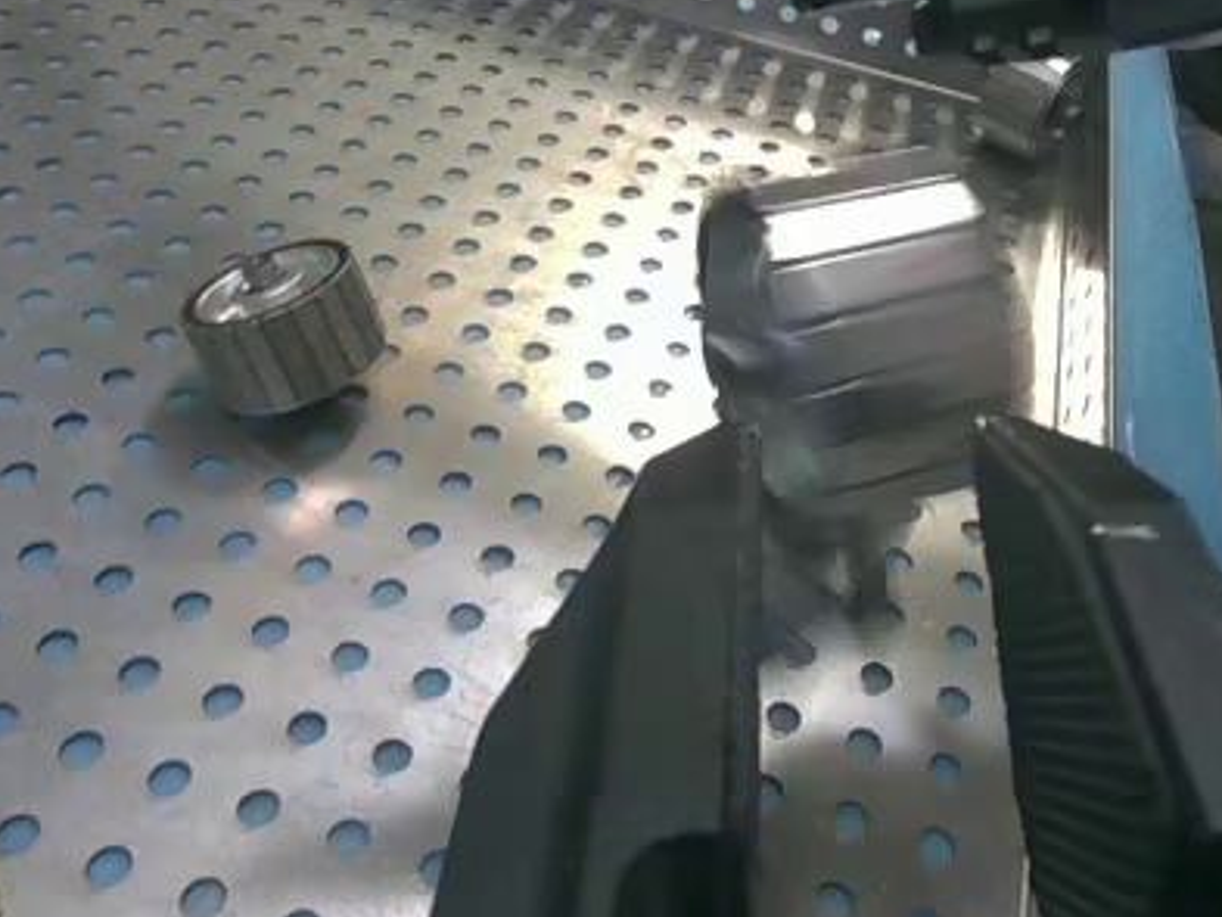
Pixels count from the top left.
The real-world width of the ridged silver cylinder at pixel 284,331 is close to 3.3cm.
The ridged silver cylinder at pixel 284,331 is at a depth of 22.0cm.
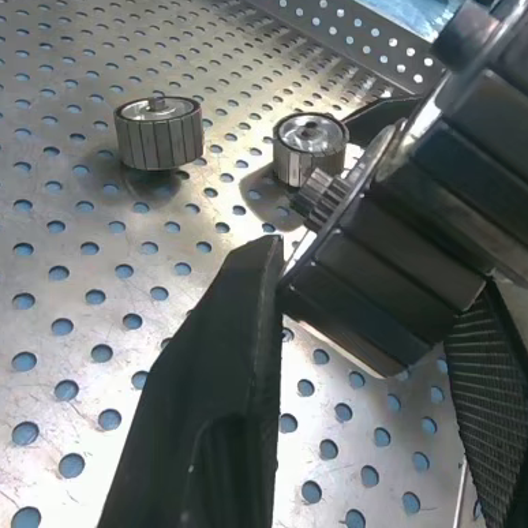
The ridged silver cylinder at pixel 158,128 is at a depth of 20.4cm.
